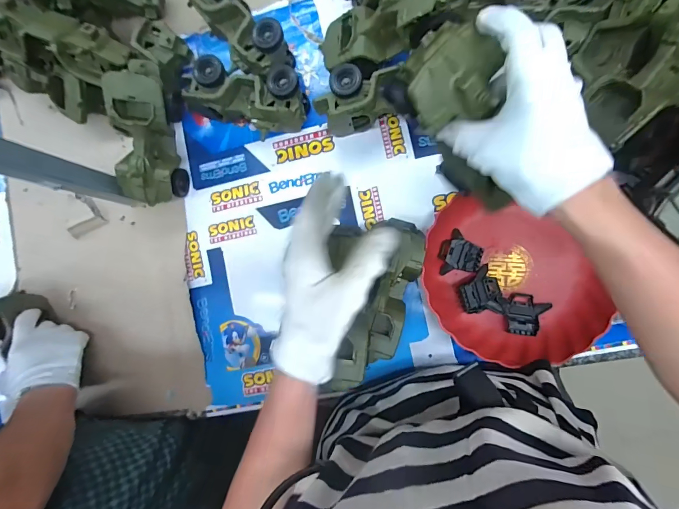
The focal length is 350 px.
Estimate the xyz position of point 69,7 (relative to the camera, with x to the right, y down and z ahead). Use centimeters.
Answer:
(-39.7, -36.3, 51.7)

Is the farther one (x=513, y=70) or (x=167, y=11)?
(x=167, y=11)

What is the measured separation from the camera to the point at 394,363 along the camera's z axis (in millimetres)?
516

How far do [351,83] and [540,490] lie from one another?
0.461m

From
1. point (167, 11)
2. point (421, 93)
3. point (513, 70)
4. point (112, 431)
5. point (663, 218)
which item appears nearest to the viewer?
point (513, 70)

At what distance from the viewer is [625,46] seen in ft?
1.344

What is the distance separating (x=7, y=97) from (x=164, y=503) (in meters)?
0.739

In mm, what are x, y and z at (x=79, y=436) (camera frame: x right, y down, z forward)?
(-336, 235, 456)

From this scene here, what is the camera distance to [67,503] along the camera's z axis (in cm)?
37.5

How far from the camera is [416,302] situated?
0.512 meters

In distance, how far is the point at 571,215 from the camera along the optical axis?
0.256m

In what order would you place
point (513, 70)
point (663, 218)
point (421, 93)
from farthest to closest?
1. point (663, 218)
2. point (421, 93)
3. point (513, 70)

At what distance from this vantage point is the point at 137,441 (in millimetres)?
492

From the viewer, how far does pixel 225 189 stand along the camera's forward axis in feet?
1.860

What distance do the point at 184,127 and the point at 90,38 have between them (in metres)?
0.161

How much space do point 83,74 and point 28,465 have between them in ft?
1.715

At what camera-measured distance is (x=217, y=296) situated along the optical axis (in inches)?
22.22

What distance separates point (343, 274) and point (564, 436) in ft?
0.751

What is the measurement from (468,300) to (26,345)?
0.636 m

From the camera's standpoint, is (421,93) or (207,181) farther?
(207,181)

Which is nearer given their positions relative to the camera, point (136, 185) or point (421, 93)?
point (421, 93)

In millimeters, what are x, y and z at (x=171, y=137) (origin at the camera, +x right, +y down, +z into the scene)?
(-252, -176, 528)

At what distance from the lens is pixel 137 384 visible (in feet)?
1.891
